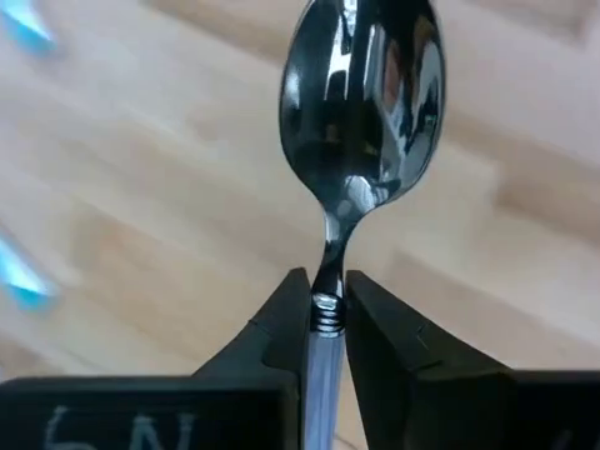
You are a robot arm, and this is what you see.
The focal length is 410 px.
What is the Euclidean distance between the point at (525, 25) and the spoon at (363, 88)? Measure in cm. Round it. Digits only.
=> 8
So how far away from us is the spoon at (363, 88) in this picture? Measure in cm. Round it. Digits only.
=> 10
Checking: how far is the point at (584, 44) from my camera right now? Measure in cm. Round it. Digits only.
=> 13
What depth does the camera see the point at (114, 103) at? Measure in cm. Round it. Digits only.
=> 18
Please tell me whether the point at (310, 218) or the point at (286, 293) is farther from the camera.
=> point at (310, 218)
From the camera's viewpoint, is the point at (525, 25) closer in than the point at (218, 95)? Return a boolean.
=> true
